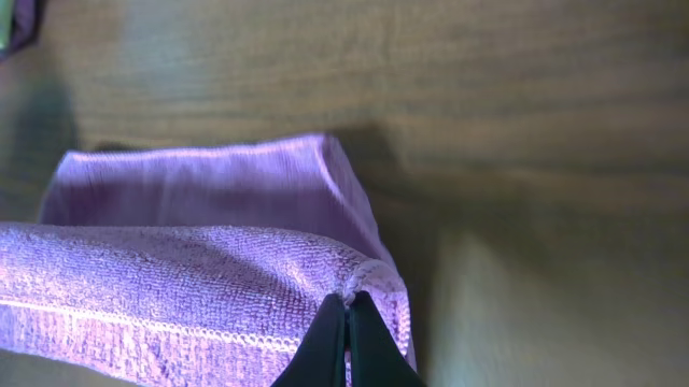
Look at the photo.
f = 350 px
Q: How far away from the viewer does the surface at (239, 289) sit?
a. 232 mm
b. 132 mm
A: b.
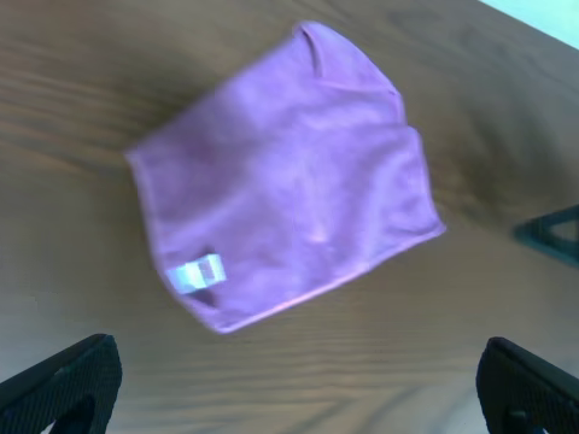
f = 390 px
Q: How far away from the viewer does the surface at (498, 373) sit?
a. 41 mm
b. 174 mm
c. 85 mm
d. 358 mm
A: c.
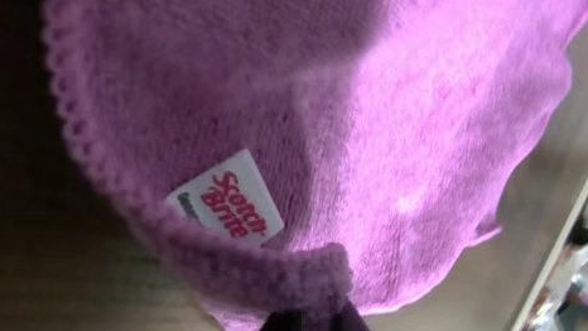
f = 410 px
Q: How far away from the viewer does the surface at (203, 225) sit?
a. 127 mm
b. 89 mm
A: b.
